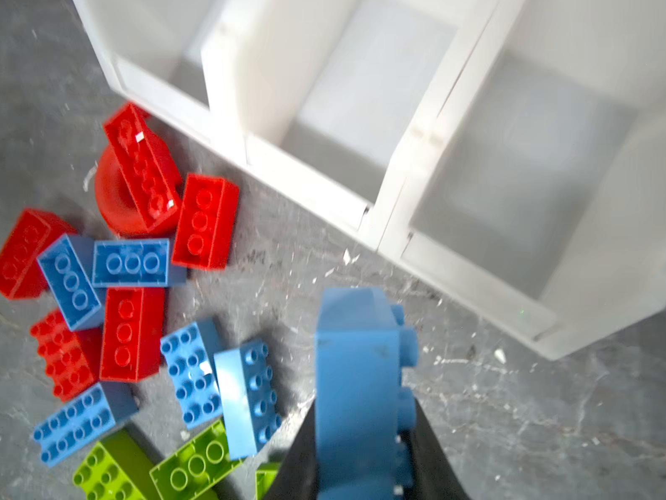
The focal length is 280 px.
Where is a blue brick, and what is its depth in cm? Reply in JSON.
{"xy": [103, 406], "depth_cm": 21.0}
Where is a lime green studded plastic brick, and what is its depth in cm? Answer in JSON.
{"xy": [112, 476], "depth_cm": 20.1}
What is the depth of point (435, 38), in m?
0.21
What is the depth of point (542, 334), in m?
0.16
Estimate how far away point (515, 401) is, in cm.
19.1
